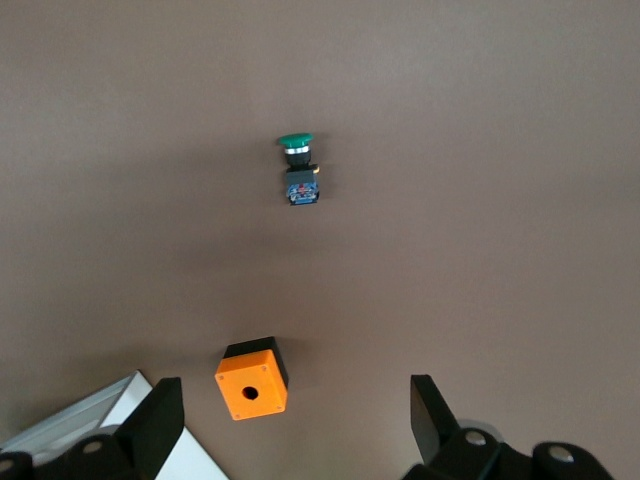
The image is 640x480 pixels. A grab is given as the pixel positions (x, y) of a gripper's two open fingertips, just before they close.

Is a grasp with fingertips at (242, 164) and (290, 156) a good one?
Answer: No

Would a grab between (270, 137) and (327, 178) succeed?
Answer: Yes

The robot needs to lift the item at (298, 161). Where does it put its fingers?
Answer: [[278, 171], [326, 165]]

